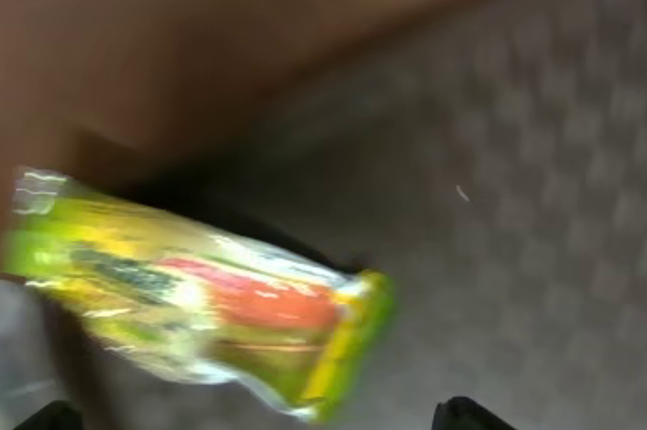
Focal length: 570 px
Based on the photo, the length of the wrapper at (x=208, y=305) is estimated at 5.7in.
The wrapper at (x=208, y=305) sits 8.2in from the camera.
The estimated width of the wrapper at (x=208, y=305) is 2.4in.
